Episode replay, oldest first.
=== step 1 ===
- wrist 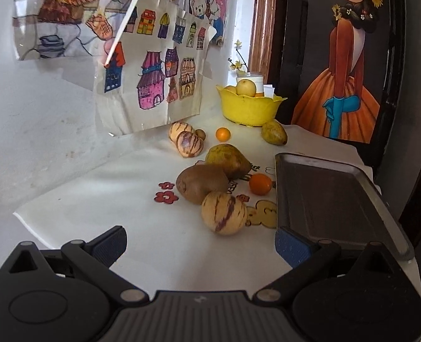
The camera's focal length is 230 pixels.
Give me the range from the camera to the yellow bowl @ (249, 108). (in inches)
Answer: 24.1 inches
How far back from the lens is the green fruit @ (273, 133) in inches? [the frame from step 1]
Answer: 20.9 inches
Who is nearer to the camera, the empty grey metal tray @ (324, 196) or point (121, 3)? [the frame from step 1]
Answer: point (121, 3)
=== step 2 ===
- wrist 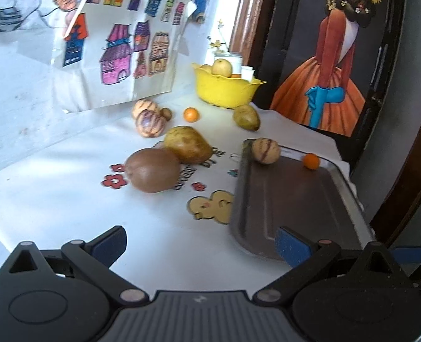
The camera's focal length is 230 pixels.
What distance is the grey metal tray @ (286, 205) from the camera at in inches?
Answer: 11.8 inches
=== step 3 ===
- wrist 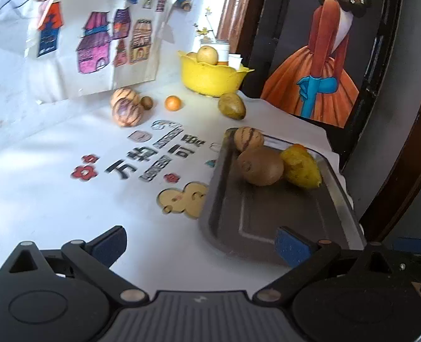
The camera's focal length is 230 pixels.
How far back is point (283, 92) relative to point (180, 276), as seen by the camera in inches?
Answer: 31.6 inches
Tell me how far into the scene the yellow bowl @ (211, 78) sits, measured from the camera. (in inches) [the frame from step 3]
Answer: 21.6 inches
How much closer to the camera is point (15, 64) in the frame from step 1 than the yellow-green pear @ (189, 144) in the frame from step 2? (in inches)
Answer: 5.5 inches
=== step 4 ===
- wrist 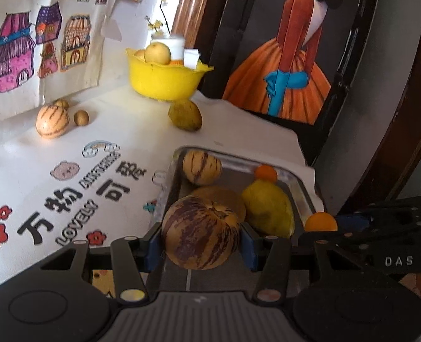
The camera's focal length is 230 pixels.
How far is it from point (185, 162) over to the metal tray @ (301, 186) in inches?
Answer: 6.9 inches
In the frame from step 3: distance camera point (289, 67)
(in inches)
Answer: 35.5 inches
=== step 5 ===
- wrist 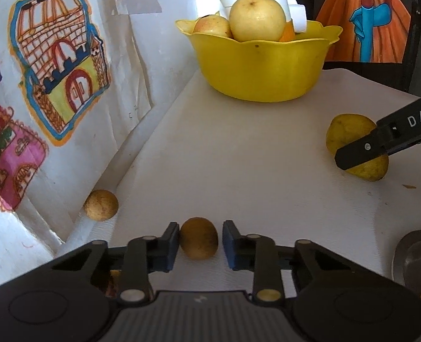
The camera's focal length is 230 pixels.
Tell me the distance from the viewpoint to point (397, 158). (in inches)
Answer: 7.9 inches
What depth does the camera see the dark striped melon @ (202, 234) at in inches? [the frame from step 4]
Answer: 4.7 inches
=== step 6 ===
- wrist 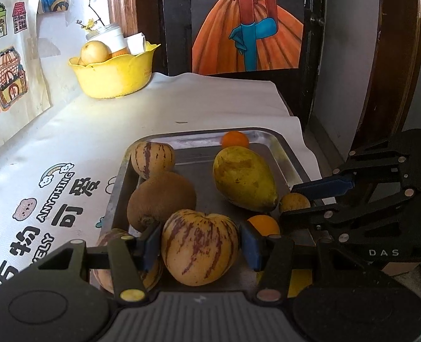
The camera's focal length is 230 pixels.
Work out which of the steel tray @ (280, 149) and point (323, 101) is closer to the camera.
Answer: the steel tray @ (280, 149)
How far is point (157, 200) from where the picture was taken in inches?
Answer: 6.7 inches
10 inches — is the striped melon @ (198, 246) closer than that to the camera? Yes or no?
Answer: yes
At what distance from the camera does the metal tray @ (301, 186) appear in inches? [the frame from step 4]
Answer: 13.0 inches
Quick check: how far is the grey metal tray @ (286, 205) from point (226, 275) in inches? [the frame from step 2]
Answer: 5.9 inches
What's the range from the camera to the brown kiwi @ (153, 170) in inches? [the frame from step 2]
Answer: 9.1 inches
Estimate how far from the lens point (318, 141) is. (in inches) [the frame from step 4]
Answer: 50.3 inches
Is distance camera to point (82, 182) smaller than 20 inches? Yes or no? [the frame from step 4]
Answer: yes
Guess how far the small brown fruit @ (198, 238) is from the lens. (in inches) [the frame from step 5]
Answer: 5.3 inches
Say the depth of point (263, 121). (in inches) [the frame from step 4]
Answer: 23.8 inches
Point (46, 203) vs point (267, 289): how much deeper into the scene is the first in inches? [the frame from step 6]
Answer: 6.1 inches
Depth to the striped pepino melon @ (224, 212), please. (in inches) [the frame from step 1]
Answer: 8.6 inches
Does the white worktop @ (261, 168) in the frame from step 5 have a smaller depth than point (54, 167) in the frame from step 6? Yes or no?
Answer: yes
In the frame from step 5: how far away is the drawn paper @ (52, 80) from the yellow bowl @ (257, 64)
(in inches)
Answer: 7.3 inches
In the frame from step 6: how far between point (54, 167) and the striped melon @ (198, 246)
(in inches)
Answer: 10.2 inches
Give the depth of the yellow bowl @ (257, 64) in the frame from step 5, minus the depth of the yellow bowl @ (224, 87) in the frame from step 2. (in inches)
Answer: -14.1 inches
